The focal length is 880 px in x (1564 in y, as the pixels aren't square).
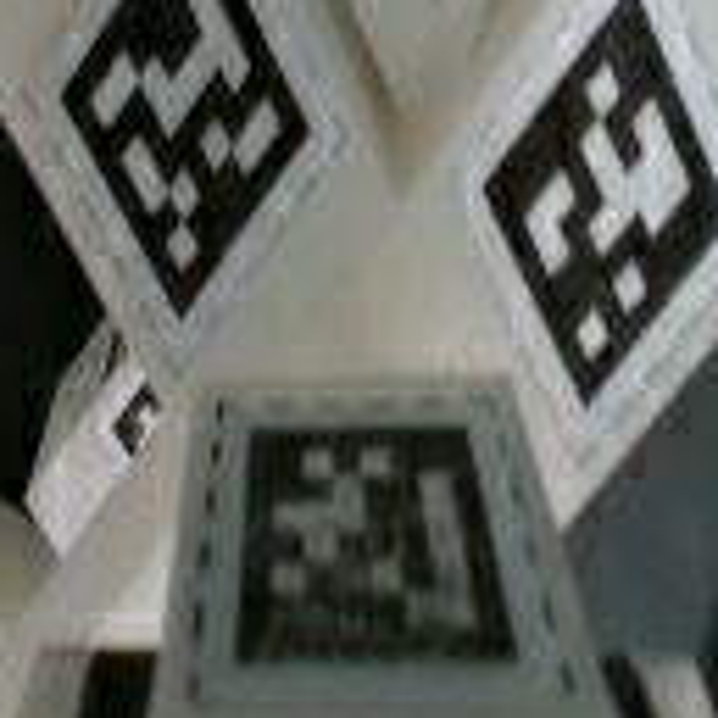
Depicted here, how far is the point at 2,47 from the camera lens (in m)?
0.093

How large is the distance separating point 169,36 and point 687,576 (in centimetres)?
17.4

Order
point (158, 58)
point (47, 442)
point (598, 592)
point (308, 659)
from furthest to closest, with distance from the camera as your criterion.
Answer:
point (598, 592), point (47, 442), point (158, 58), point (308, 659)

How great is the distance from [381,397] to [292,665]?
2.3 centimetres

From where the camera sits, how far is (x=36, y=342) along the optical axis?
20.2 cm

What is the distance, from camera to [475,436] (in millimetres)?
79

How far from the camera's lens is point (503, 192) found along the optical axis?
0.100m

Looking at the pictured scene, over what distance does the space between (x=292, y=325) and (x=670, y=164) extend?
0.043 m

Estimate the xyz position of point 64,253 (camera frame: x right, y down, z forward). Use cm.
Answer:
(-6.8, -1.4, 19.8)

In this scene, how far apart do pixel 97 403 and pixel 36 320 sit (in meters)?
0.035

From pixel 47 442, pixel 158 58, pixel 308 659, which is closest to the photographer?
pixel 308 659

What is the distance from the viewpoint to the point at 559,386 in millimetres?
105

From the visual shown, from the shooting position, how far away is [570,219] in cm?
10.1

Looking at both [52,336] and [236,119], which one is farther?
[52,336]

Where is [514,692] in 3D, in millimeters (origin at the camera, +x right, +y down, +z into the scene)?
(11, 13, 62)

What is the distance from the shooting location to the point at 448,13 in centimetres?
10.3

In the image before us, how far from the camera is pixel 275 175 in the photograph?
0.322 feet

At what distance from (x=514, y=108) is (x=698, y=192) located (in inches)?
0.84

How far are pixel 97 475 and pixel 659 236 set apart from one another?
0.383 feet

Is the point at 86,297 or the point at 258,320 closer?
the point at 258,320

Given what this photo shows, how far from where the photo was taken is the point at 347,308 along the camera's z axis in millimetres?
102

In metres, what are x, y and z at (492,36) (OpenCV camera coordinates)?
(0.015, -0.021, 0.102)

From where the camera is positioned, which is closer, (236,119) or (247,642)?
(247,642)
